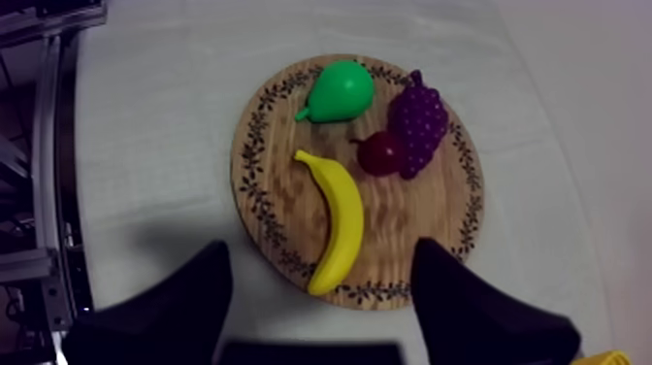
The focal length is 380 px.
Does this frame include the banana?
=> yes
